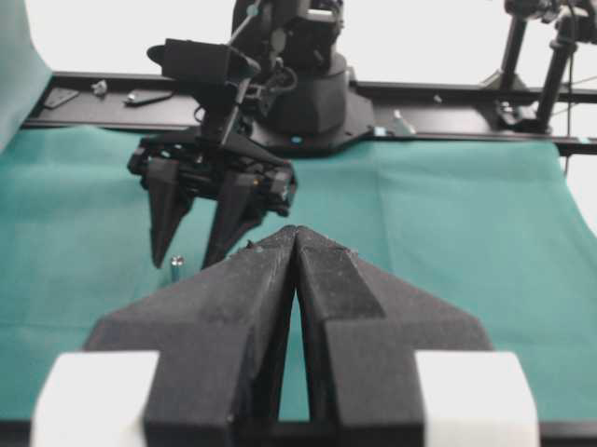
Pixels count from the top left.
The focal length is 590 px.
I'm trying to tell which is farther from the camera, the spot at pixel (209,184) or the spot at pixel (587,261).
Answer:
The spot at pixel (587,261).
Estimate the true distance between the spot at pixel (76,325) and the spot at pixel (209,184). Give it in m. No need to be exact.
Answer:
Approximately 0.17 m.
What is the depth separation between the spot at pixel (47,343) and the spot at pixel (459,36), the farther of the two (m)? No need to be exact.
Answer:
Approximately 0.48 m.
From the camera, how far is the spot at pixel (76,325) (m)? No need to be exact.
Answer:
Approximately 0.50 m.
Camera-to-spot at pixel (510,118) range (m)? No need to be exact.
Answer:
Approximately 0.78 m.
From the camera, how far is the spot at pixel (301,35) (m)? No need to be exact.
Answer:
Approximately 0.65 m.
